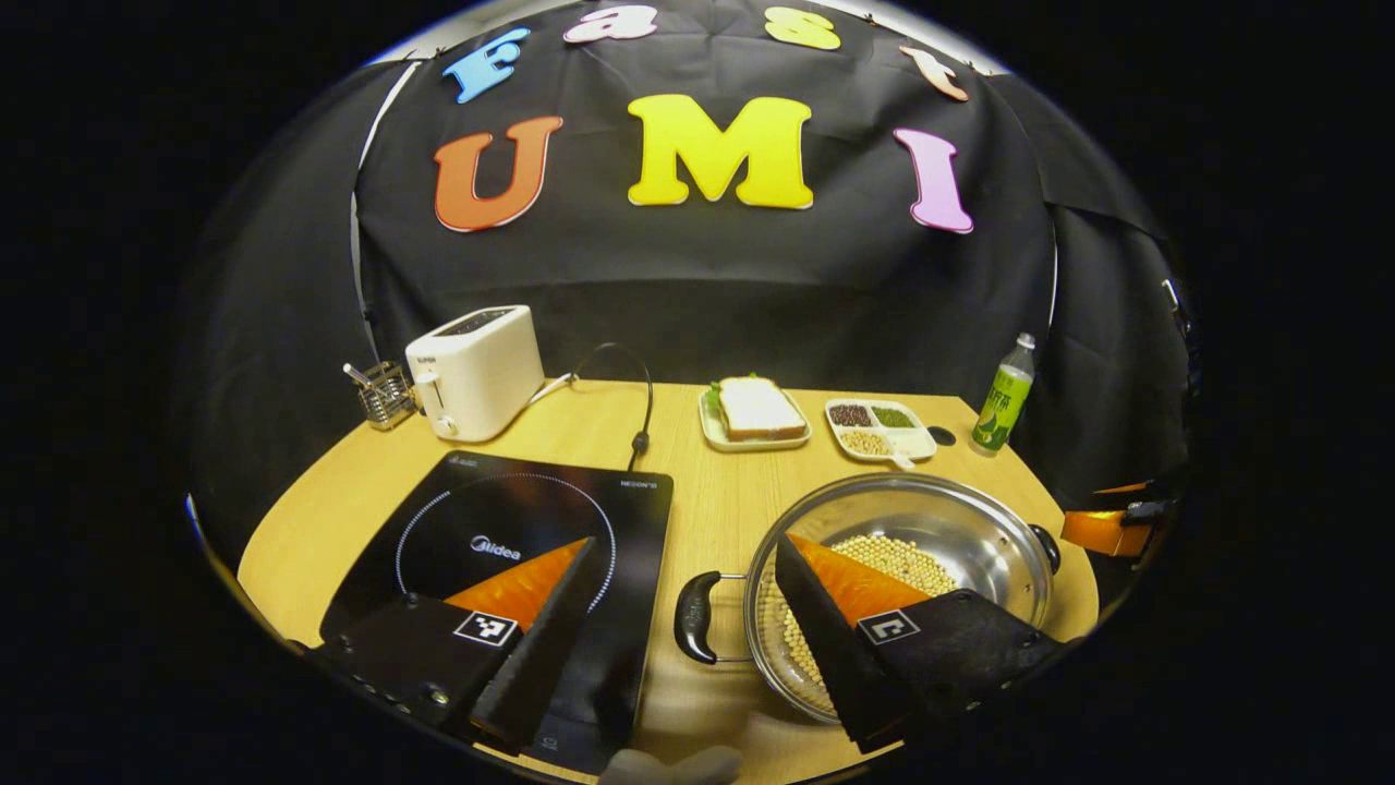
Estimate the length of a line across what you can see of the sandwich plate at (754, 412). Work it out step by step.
Actual span ≈ 13.3 cm
Opposite edges: (699, 418), (799, 409)
Apparent span = √((799 - 699)² + (418 - 409)²) = 100 px
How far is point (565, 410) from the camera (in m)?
0.49
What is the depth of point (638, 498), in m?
0.28
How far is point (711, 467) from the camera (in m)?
0.38
